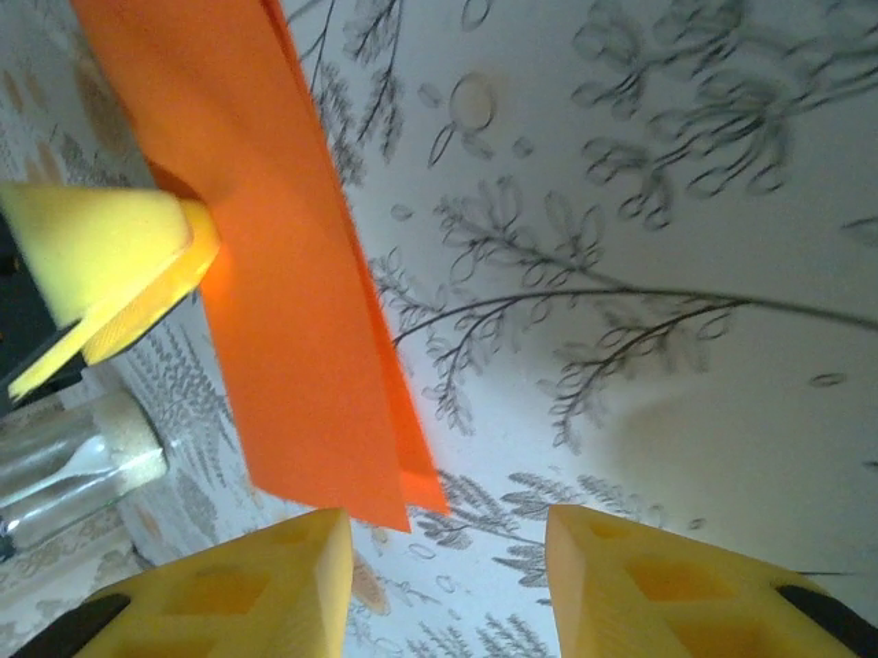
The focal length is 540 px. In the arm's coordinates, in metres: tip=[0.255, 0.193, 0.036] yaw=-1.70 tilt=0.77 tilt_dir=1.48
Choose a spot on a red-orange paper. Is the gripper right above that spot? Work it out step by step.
Red-orange paper: pixel (206, 78)
Going straight down, the gripper lands at: (533, 461)
Gap right in the picture ≈ -0.104 m
Gap up in the picture ≈ 0.070 m
Picture right, in the arm's axes = (cos(yaw), sin(yaw)) = (cos(-1.70), sin(-1.70)) = (-0.129, -0.992)
Picture up, in the arm's axes = (-sin(yaw), cos(yaw)) = (0.992, -0.129)
Move = gap right × picture right + gap up × picture up = -0.104 × (-0.129, -0.992) + 0.070 × (0.992, -0.129) = (0.083, 0.094) m
New position = tip + move = (0.255, 0.193) + (0.083, 0.094) = (0.338, 0.287) m
Distance to move = √(0.083² + 0.094²) = 0.125 m
Lined up (within 0.02 m)? 0.125 ≥ 0.02, so no
